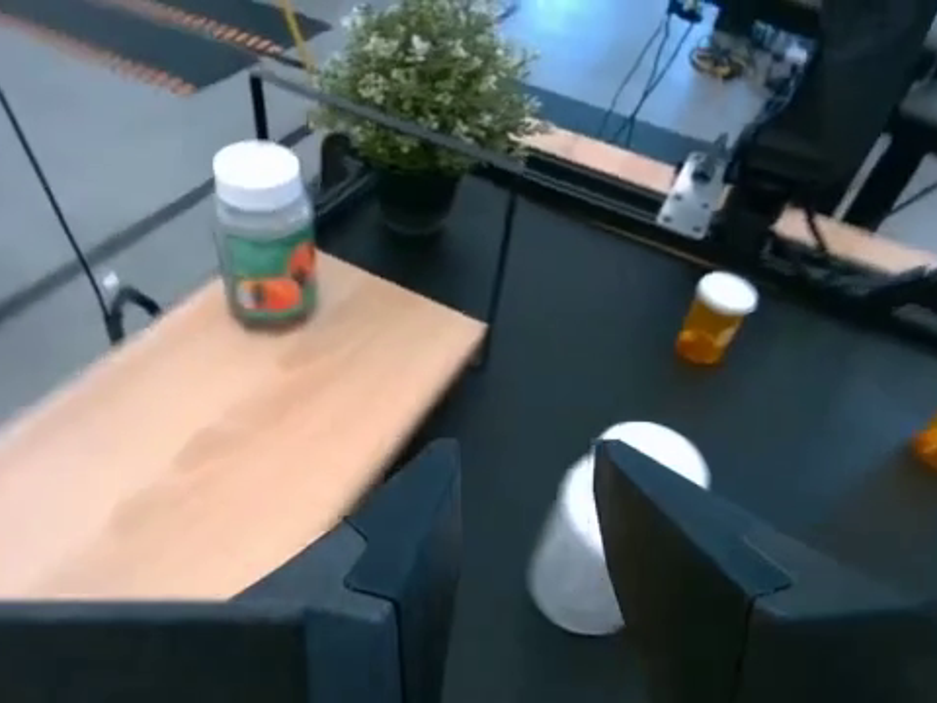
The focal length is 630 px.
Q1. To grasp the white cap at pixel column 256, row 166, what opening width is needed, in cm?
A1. about 4.9 centimetres

